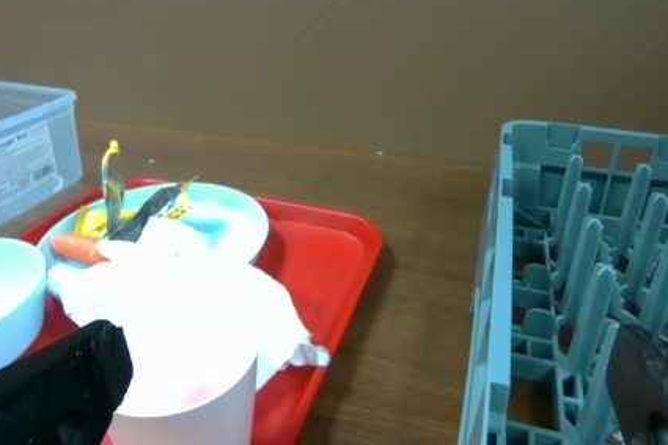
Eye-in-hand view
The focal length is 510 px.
1. What's the along-axis gap between the gripper tips and the grey plastic rack seen at (649, 230) (centimeters)? Digits only.
24.8
2. Which way, and how far, should the hand shift sideways to be centered on the grey plastic rack seen at (649, 230) (centimeters)?
right 20.8
